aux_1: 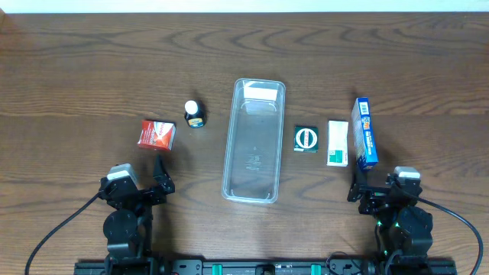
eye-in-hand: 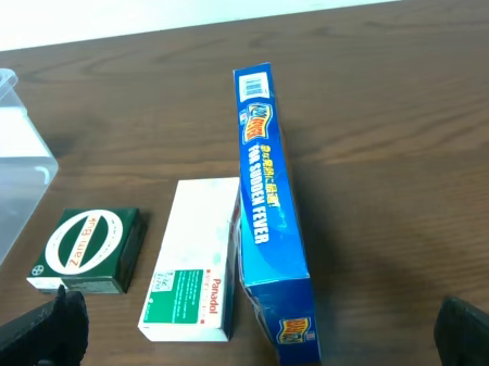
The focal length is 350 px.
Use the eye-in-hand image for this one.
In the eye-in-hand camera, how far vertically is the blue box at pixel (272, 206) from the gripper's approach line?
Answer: 0.004 m up
